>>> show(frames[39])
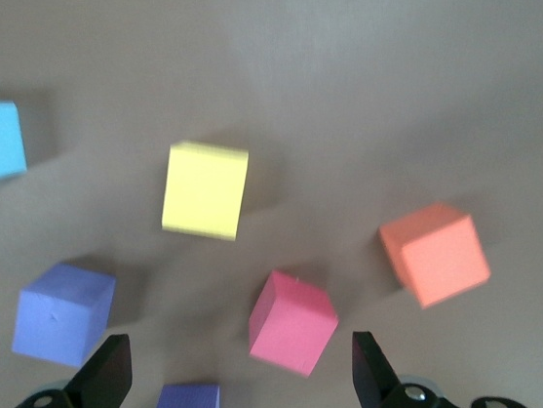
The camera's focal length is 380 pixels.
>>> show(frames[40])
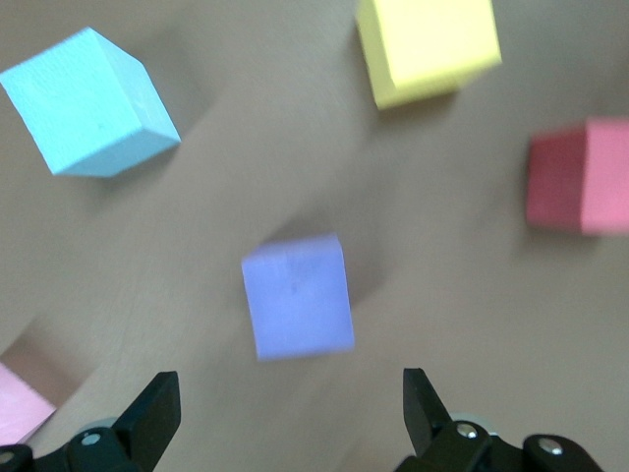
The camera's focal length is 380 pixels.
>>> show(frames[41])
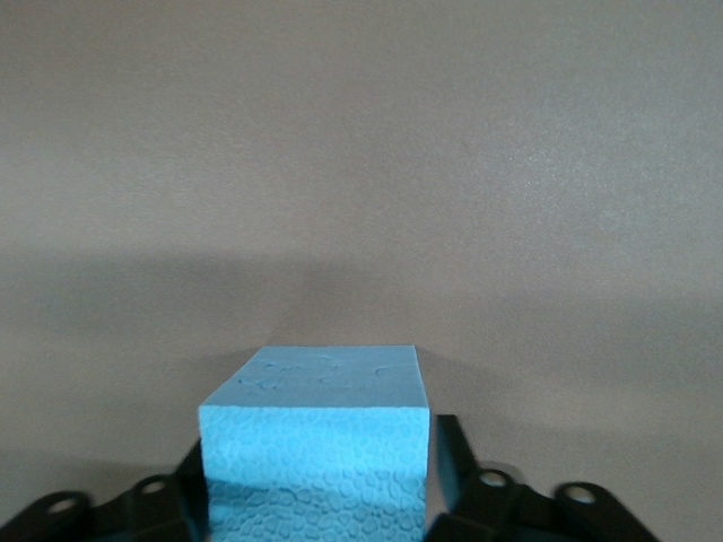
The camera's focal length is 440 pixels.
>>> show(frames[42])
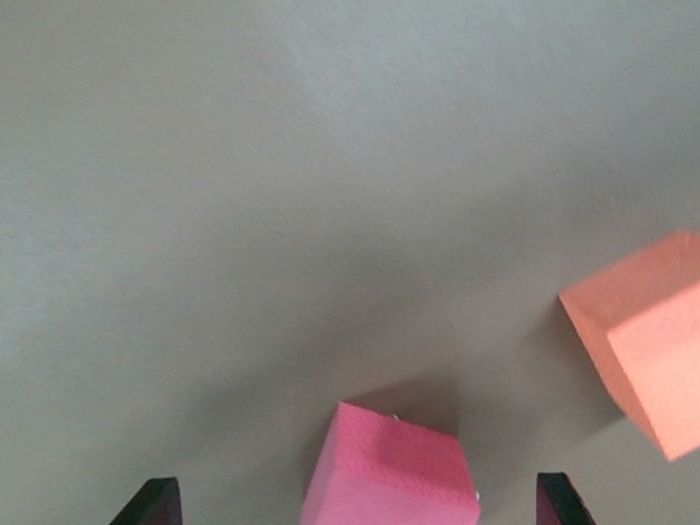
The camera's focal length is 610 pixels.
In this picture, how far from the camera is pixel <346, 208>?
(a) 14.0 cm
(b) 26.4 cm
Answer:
b
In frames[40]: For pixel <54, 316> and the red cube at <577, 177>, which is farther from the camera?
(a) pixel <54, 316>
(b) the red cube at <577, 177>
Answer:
a
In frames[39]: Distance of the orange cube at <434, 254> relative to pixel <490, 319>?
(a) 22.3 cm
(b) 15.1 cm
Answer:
b
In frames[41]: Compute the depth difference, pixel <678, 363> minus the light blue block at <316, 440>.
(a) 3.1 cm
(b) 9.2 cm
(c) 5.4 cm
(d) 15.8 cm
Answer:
c
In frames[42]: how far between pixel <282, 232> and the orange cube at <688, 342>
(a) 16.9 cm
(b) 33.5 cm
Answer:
a
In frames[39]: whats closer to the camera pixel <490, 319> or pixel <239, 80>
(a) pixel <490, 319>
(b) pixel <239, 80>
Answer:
b
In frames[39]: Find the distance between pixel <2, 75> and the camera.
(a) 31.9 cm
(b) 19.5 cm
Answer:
a
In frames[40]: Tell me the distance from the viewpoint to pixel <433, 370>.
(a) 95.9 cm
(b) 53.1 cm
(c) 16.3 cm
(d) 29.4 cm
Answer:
d
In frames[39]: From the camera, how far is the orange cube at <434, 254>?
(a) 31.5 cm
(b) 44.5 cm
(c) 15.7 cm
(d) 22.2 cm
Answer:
a
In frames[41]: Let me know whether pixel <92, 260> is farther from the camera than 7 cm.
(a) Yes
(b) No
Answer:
a
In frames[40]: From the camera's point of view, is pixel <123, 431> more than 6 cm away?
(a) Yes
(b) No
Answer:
a
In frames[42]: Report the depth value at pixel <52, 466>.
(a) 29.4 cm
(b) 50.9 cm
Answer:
a
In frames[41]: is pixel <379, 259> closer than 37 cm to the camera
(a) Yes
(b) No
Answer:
a
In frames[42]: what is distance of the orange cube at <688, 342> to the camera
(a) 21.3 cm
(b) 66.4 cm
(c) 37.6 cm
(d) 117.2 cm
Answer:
a
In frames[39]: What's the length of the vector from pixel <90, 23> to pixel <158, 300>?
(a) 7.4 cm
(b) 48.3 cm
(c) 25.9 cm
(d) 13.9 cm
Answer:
c
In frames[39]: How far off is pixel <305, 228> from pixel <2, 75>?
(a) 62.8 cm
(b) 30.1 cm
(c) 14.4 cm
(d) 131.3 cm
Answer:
b
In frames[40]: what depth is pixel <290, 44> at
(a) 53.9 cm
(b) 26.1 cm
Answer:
b
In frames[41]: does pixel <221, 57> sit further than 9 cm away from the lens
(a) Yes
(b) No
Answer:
a
